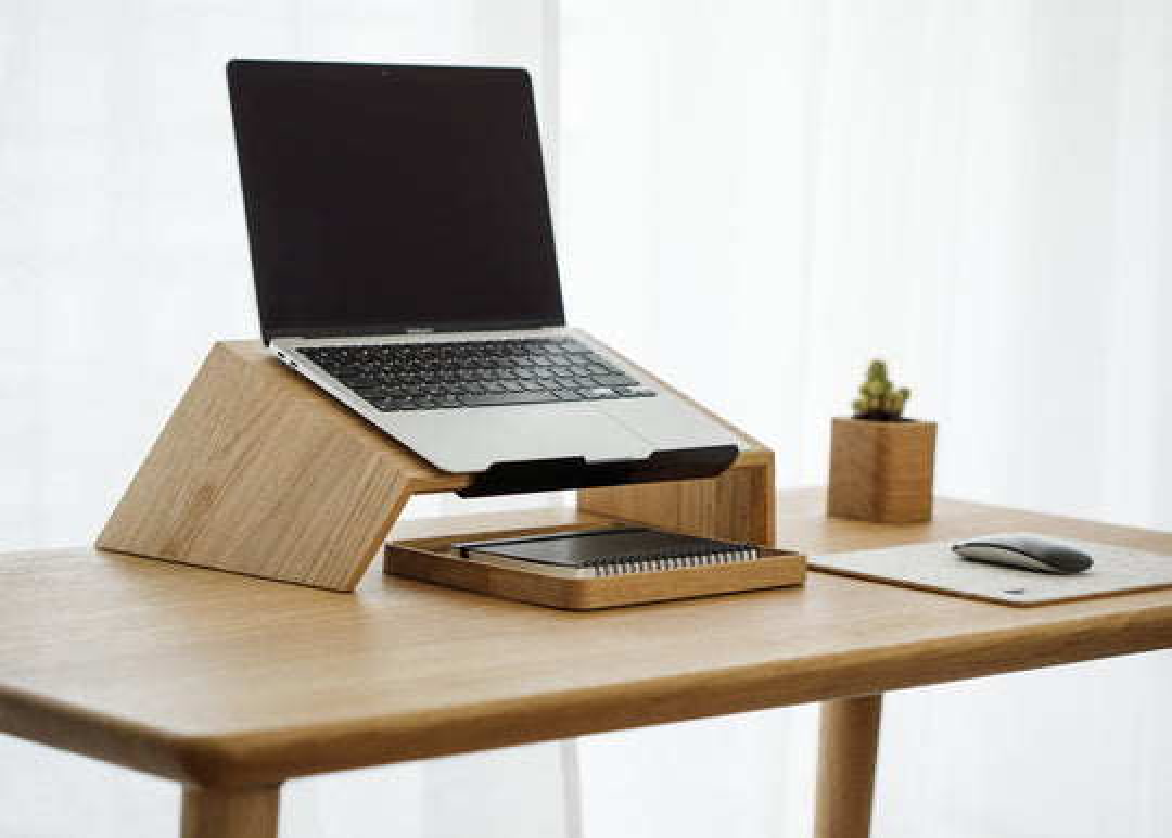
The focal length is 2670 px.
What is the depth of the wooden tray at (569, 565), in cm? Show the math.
Edge pixels: (383, 568), (807, 568)
Real size ≈ 30.2 cm
Size in the image = 807 − 383 = 424 px
Distance from the camera = focal length × real size ÷ size in the image = 2670 × 30.2 ÷ 424 = 190.2 cm
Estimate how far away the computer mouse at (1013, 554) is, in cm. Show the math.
Edge pixels: (952, 545), (1093, 564)
Real size ≈ 10.8 cm
Size in the image = √((1093 − 952)² + (564 − 545)²) = 142 px
Distance from the camera = focal length × real size ÷ size in the image = 2670 × 10.8 ÷ 142 = 203.1 cm
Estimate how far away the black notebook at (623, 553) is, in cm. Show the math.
Edge pixels: (489, 564), (753, 545)
Real size ≈ 19.2 cm
Size in the image = √((753 − 489)² + (564 − 545)²) = 265 px
Distance from the camera = focal length × real size ÷ size in the image = 2670 × 19.2 ÷ 265 = 193.4 cm
